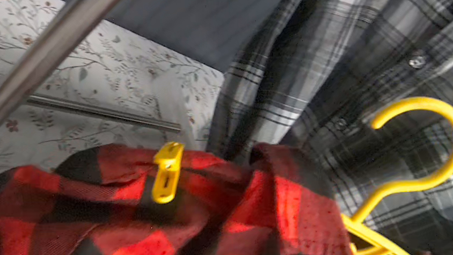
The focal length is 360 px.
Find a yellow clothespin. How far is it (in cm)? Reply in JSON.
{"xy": [168, 157], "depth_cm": 22.6}
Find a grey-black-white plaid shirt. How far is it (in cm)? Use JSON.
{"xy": [411, 11], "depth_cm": 39.4}
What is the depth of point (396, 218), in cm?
34.9
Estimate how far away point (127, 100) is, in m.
0.607
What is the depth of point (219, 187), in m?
0.232
